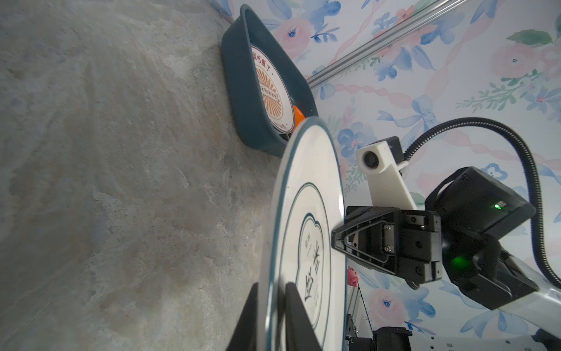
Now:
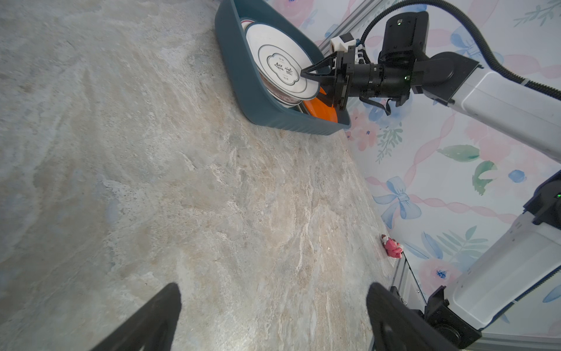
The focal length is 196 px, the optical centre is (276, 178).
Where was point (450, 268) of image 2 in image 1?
[394, 299]
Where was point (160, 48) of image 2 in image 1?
[168, 55]
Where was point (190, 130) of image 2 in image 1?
[188, 145]
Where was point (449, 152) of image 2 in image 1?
hidden
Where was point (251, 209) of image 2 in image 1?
[238, 233]
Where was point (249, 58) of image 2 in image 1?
[255, 83]
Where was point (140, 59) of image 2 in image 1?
[147, 63]
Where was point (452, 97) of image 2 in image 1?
moved
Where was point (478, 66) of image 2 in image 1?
moved
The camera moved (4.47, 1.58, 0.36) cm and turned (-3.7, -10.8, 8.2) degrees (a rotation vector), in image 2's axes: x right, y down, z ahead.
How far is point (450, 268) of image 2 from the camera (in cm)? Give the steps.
In image 1: (394, 299)
Lens distortion: small, but non-square pixels can throw off triangulation
Depth: about 61.3 cm
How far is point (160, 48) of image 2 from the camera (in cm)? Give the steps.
In image 1: (168, 55)
Lens distortion: small, but non-square pixels can throw off triangulation
Depth: about 26.8 cm
